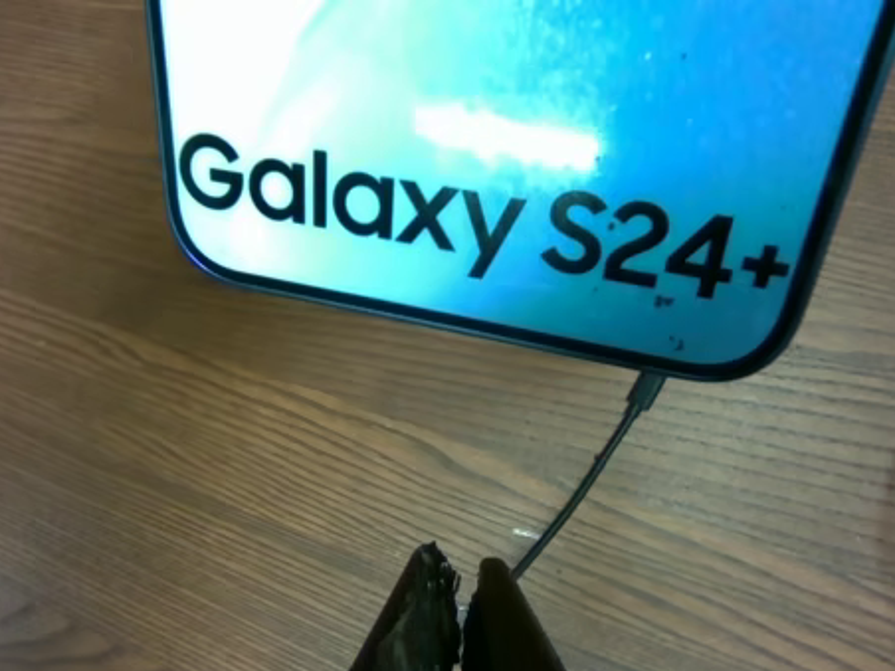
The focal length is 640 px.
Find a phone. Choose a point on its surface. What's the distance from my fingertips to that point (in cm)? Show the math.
Where the fingertips would meet: pixel (471, 589), depth ≈ 9.5 cm
Phone: pixel (543, 175), depth ≈ 6.3 cm
Ahead = object depth − fingertip depth = 6.3 − 9.5 = -3.2 cm
Right of the fingertips ≈ 0.7 cm
Down from the fingertips ≈ -5.2 cm
Distance = √(ahead² + right² + down²) = √((-3.2)² + 0.7² + (-5.2)²) = 6.1 cm
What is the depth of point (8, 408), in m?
0.389
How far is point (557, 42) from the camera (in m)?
0.058
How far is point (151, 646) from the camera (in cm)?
34.4
